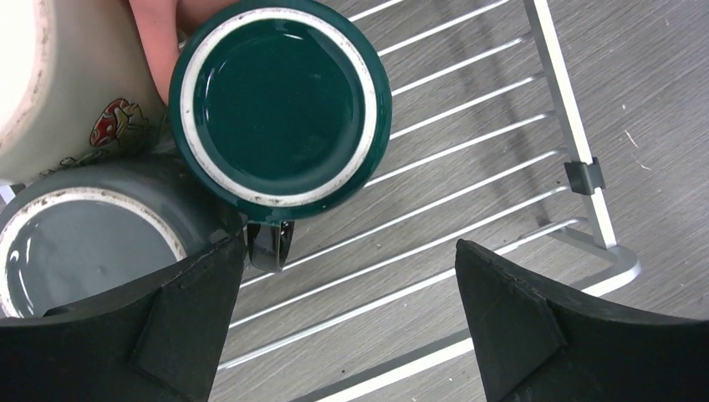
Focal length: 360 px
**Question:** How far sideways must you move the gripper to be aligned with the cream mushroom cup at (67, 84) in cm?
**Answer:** 8.5 to the left

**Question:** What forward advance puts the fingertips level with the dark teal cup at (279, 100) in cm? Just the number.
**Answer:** 2.8

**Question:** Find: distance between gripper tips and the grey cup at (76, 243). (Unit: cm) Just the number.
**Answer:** 10.0

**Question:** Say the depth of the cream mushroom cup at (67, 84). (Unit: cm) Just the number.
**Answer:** 10.8

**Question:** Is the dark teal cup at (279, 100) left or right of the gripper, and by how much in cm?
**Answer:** 2.4 to the left

